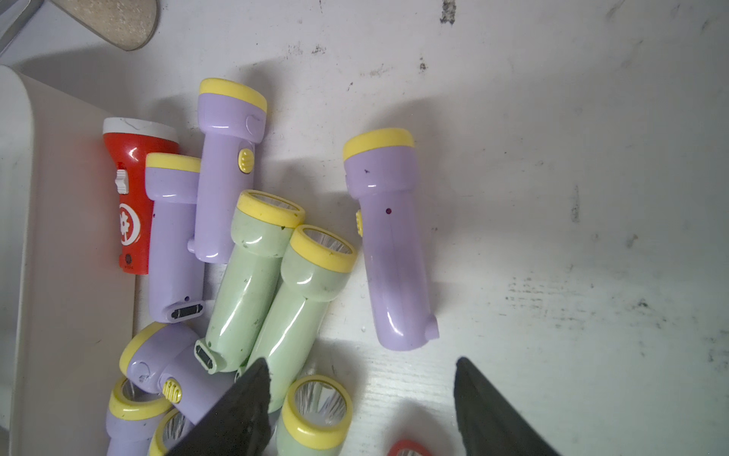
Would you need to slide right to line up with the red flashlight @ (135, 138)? No.
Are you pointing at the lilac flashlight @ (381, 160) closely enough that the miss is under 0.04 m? No.
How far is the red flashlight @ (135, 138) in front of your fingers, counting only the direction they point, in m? Roughly 0.138 m.
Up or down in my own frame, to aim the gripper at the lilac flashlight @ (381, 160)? The gripper should go up.
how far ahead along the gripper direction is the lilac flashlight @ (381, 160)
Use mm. 80 mm along the approach axis.
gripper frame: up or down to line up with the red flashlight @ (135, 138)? Move the gripper up.
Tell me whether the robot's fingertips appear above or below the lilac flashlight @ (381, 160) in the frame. The robot's fingertips appear below the lilac flashlight @ (381, 160) in the frame.
